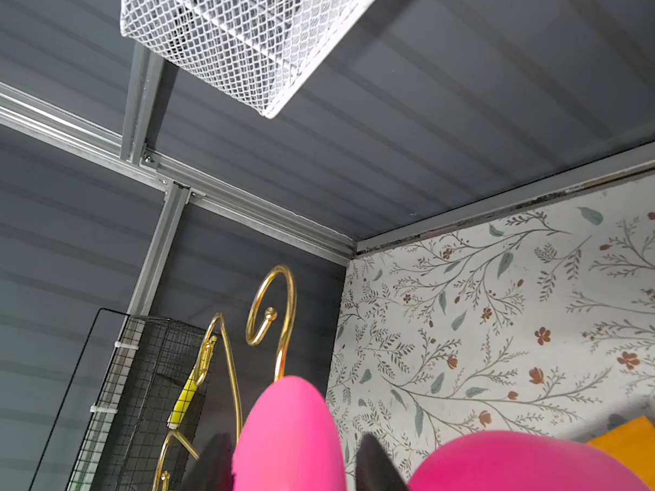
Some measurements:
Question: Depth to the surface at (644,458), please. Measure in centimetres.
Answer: 30.0 centimetres.

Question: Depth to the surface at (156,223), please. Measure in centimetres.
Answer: 62.5 centimetres.

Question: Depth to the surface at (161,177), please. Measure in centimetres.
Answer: 62.0 centimetres.

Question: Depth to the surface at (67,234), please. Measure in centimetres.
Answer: 54.8 centimetres.

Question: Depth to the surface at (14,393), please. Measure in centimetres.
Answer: 48.0 centimetres.

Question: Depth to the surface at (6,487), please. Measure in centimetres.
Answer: 45.9 centimetres.

